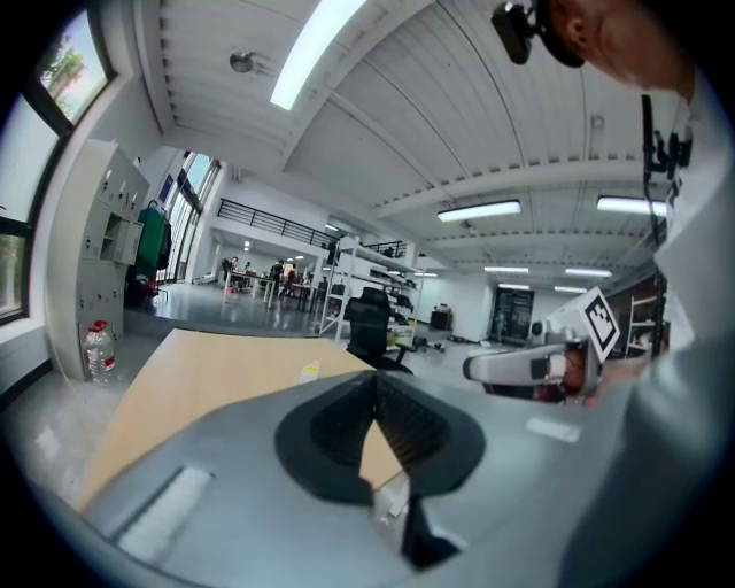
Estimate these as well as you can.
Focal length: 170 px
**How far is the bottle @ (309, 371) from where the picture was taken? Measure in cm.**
59cm

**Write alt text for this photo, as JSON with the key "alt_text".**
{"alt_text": "Fisheye view from a gripper over a wooden table in a large white workshop with lockers, shelves and an office chair."}

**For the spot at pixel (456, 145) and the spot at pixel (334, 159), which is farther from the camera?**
the spot at pixel (334, 159)

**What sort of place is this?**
A large, bright workshop or lab

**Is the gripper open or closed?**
The gripper's black fingertips look closed, with their tips touching.

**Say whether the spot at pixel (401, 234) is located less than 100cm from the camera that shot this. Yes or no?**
no

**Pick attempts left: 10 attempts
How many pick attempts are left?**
There are 10 attempts left.

